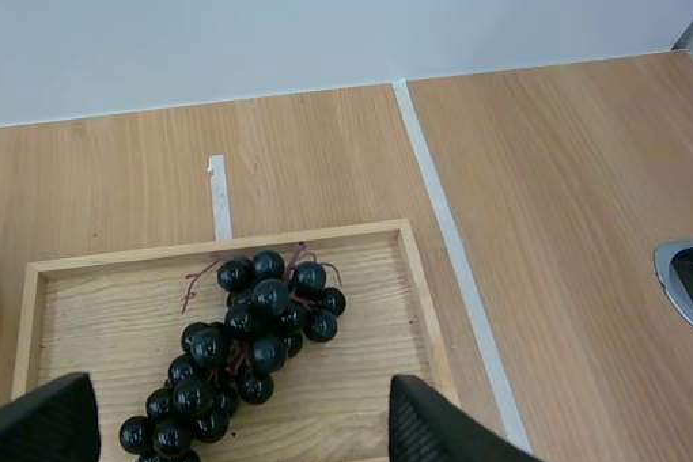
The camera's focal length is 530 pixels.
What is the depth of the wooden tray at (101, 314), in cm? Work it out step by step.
True size ≈ 26.0 cm
Edges: (12, 393), (443, 345)
Size in pixels = √((443 - 12)² + (393 - 345)²) = 434 px
Depth = focal length · true size / size in pixels = 530 · 26.0 / 434 = 31.8 cm
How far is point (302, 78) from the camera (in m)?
0.442
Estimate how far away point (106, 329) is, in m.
0.344
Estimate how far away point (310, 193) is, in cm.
40.4
